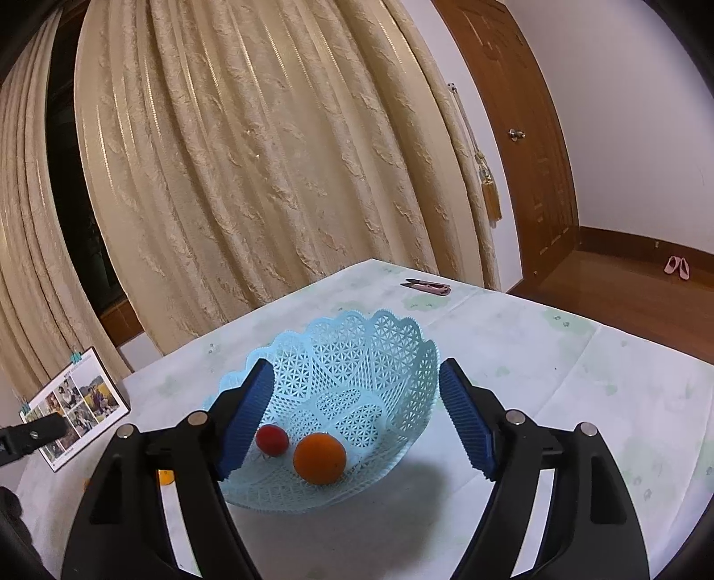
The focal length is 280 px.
camera to the spot at pixel (405, 369) distance pls
A. 0.945m
B. 0.461m
C. 0.225m
C
Let me know the depth of the spot at pixel (213, 223).
A. 0.679m
B. 0.332m
C. 1.387m
D. 2.836m
A
From where this photo was taken, how far away is the spot at pixel (415, 191)?
A. 3.516m
B. 1.743m
C. 0.864m
D. 0.428m
C
Tell me the distance from the viewpoint to the spot at pixel (457, 499).
A. 0.126m
B. 0.265m
A
In three-dimensional space, how far apart are the spot at pixel (400, 490) and the spot at pixel (245, 419)?
A. 0.079m
B. 0.128m
B
The spot at pixel (245, 419) is how far from the camera?
A. 0.083m
B. 0.055m
A
The spot at pixel (400, 490) vs the spot at pixel (240, 175): is the first one farther from the camera?
A. No
B. Yes
A
